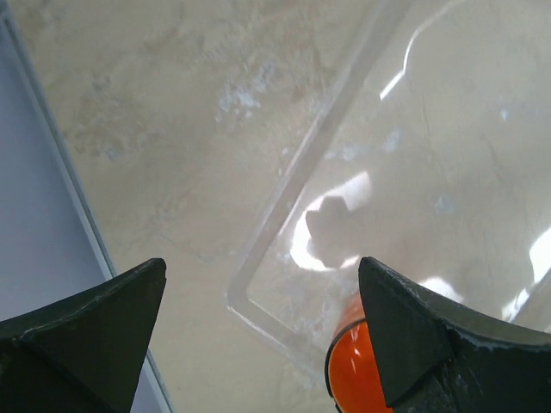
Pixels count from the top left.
(1) Farther one, the surface at (425, 95) or the surface at (115, 335)?
Solution: The surface at (425, 95).
(2) What's the range from the camera to the surface at (267, 385)?
Solution: 33.0 cm.
(3) Tell me how far into the scene the surface at (104, 324) sits, measured from the camera.
Solution: 9.5 cm.
(4) Find the real distance, not the image one, between the surface at (115, 335) and the surface at (466, 317).
Solution: 9.9 cm.
